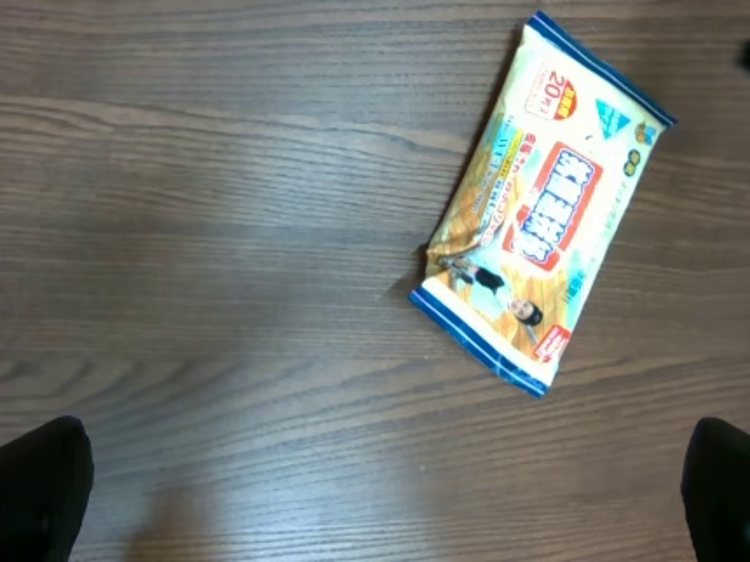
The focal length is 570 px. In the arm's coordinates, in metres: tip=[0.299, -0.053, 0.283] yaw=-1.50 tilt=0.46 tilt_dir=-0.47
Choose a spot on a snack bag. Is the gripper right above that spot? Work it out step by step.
Snack bag: pixel (524, 233)
Going straight down, the gripper lands at: (264, 271)
Gap right in the picture ≈ 0.182 m
Gap up in the picture ≈ 0.026 m
Picture right, in the arm's axes = (cos(yaw), sin(yaw)) = (cos(-1.50), sin(-1.50)) = (0.071, -0.997)
Picture up, in the arm's axes = (-sin(yaw), cos(yaw)) = (0.997, 0.071)
Move = gap right × picture right + gap up × picture up = 0.182 × (0.071, -0.997) + 0.026 × (0.997, 0.071) = (0.039, -0.180) m
Target = tip + move = (0.299, -0.053) + (0.039, -0.180) = (0.338, -0.233) m
Distance to move = √(0.039² + (-0.180)²) = 0.184 m
Lined up (within 0.02 m)? 0.184 ≥ 0.02, so no
